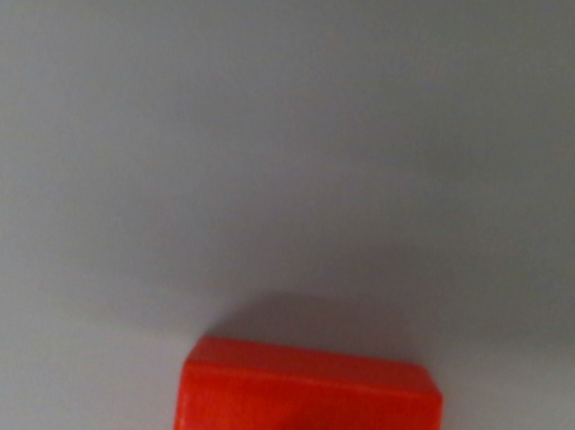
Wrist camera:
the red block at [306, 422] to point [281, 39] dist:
2.7 inches
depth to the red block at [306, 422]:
5.7 inches
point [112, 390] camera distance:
6.6 inches
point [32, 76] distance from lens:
6.4 inches
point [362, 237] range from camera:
6.4 inches
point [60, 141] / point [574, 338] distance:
4.0 inches
